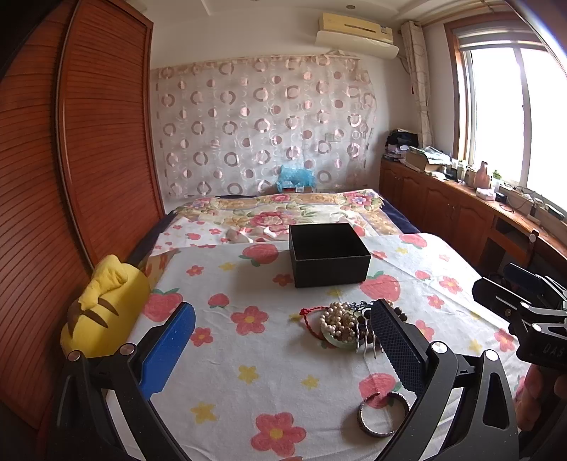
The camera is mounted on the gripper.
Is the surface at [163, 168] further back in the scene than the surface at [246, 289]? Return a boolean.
True
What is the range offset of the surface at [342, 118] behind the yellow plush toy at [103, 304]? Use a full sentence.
Depth-wise, the surface at [342, 118] exceeds the yellow plush toy at [103, 304] by 1.46 meters.
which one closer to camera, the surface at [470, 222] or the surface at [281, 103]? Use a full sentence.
Comparing the surface at [470, 222] and the surface at [281, 103], the smaller distance from the camera belongs to the surface at [470, 222].
